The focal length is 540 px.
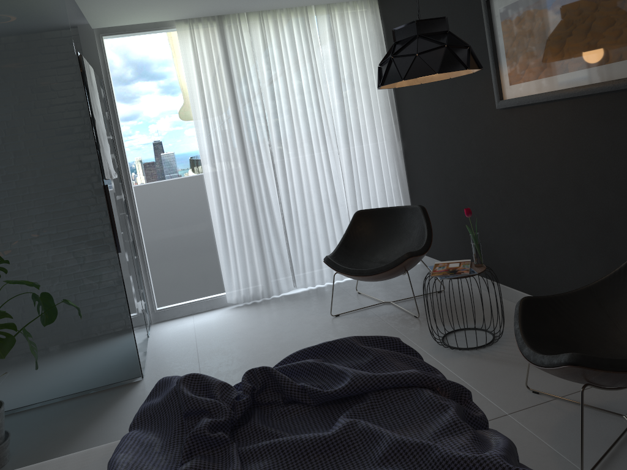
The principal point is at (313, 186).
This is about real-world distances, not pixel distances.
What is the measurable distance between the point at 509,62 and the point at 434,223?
1.79m

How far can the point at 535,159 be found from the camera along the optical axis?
3242 mm

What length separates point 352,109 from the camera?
16.2 feet

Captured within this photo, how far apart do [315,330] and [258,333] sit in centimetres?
45

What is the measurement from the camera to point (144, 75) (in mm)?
4584

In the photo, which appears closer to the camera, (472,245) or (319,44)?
(472,245)

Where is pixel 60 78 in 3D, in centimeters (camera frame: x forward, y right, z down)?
(327, -153, -66)

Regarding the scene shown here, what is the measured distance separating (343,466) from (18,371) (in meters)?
2.72

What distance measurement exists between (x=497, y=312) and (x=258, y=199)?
2.27 m

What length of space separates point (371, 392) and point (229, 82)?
11.4 ft

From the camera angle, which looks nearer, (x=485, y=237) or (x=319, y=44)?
(x=485, y=237)

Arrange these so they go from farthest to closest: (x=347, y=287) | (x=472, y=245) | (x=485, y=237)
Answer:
(x=347, y=287) → (x=485, y=237) → (x=472, y=245)

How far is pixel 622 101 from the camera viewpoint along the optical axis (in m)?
2.55

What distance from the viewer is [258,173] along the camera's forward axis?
477 cm

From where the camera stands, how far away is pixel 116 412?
3063mm

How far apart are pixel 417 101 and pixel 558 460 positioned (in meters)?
3.11

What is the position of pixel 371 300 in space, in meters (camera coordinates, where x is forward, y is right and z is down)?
(4.30, 0.46, 0.90)

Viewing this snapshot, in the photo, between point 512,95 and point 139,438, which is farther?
point 512,95

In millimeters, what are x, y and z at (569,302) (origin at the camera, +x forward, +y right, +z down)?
(2491, 1180, 531)

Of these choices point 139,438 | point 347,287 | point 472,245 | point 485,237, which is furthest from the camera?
point 347,287

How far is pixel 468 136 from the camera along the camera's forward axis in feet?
12.9

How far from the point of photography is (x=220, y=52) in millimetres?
4648

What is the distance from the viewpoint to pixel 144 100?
15.1ft
